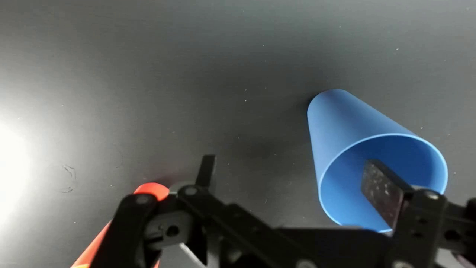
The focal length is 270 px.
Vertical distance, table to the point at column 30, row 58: 0.0 centimetres
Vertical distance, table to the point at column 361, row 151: 5.5 centimetres
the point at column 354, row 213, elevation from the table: 13.6 centimetres
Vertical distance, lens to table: 31.8 centimetres
